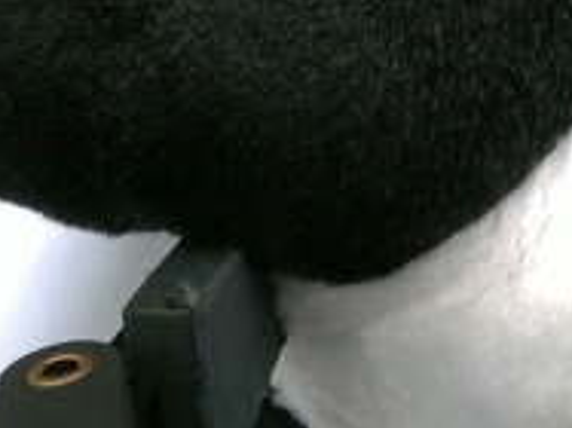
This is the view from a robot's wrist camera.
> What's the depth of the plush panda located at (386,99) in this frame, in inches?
about 2.5 in
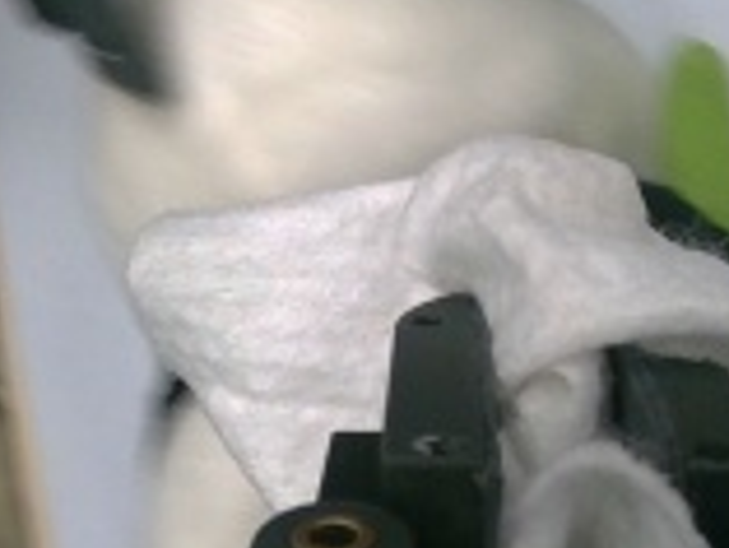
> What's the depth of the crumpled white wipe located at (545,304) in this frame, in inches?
about 3.9 in
